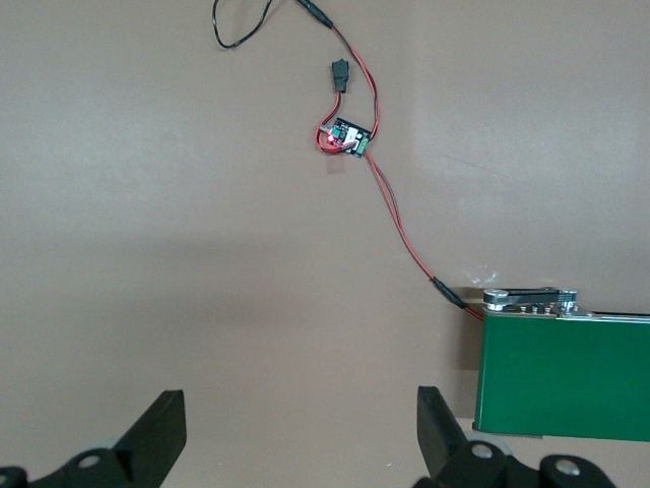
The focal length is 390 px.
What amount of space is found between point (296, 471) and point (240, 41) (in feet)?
1.980

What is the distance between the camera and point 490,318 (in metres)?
0.468

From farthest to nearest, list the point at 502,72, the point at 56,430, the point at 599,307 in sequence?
the point at 56,430, the point at 599,307, the point at 502,72

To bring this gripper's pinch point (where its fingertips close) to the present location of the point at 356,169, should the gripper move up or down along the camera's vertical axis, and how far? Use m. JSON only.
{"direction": "up", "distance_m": 0.166}

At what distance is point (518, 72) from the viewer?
489 mm

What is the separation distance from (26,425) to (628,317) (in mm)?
839

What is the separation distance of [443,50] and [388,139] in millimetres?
128

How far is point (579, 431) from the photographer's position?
473mm

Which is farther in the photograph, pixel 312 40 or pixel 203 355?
pixel 203 355

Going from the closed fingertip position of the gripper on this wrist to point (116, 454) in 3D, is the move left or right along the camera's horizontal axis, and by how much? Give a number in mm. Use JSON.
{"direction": "left", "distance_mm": 49}

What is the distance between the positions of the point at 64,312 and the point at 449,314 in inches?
21.53

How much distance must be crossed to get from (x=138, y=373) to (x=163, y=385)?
4.0 centimetres

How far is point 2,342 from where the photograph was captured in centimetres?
57.4

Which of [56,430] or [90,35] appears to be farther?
[56,430]

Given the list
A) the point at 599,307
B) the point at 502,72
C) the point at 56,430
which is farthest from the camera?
the point at 56,430

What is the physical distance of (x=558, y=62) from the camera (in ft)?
1.591

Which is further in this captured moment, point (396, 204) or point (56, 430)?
point (56, 430)

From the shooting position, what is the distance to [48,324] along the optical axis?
1.861 feet

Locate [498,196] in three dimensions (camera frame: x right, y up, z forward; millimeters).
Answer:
(222, 67, 511)

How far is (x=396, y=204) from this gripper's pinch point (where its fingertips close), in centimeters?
38.8

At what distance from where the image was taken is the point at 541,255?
0.518 m

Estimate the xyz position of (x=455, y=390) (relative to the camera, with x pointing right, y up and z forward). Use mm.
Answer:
(179, -200, 550)

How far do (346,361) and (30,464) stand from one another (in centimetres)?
51.1

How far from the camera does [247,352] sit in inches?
21.97

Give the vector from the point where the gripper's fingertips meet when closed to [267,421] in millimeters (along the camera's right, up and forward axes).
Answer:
(-78, -190, 407)

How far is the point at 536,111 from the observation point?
494 millimetres

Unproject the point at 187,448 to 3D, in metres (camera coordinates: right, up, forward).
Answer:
(-0.210, -0.299, 0.583)
